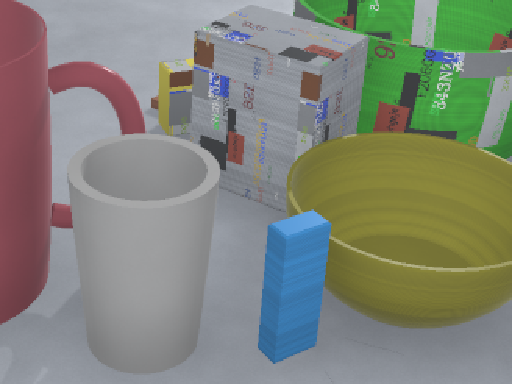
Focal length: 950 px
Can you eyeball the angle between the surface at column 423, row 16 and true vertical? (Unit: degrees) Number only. 8
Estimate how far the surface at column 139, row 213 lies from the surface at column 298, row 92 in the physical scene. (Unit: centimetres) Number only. 14
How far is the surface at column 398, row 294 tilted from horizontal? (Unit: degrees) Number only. 78
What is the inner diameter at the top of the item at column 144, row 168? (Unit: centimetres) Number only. 4
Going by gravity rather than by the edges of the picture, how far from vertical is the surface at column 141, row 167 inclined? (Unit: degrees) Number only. 3
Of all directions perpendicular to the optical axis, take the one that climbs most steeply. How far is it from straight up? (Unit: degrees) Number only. 30
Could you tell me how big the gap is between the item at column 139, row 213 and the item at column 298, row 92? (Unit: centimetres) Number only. 9
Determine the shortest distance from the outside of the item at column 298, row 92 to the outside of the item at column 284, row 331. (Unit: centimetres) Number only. 8
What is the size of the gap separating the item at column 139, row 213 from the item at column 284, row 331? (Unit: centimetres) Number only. 2
